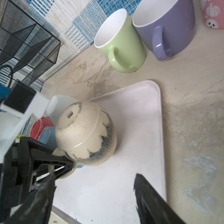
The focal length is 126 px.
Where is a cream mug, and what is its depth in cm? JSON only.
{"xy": [86, 133], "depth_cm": 18.7}
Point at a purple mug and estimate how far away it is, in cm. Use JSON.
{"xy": [166, 25], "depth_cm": 19.3}
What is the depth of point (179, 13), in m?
0.185
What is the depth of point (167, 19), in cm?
18.8
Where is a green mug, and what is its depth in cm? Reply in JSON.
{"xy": [121, 44], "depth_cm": 24.6}
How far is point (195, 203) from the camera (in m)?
0.153
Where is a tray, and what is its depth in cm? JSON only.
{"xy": [140, 116], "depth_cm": 24.6}
